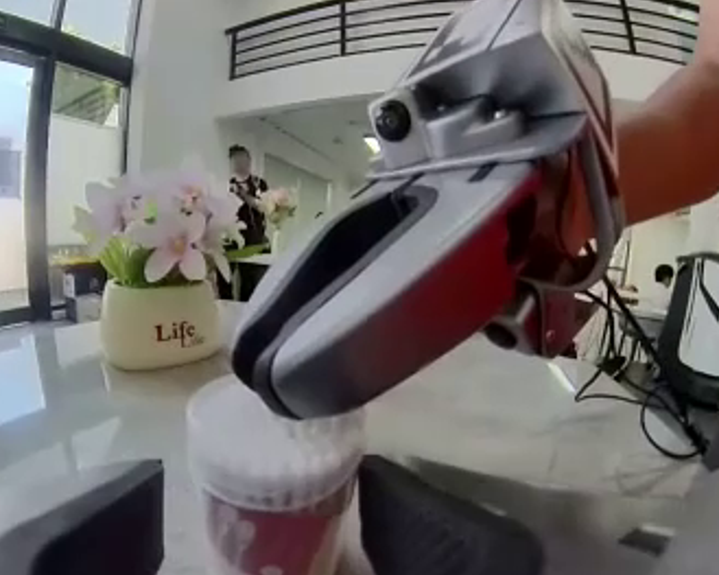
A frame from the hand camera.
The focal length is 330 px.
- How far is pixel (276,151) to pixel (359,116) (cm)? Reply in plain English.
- The actual distance between pixel (276,151) and pixel (359,116) is close to 151.8 centimetres.
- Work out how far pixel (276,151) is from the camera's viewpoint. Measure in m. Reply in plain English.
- In camera coordinates, pixel (276,151) has a depth of 4.884 metres.
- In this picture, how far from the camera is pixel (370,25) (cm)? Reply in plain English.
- The distance between the lens and pixel (370,25) is 305.3 centimetres.
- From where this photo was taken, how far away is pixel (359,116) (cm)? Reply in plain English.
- The depth of pixel (359,116) is 405.8 centimetres.
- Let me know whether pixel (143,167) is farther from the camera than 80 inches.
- yes
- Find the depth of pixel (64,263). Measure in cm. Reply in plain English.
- Pixel (64,263) is at a depth of 197.2 centimetres.
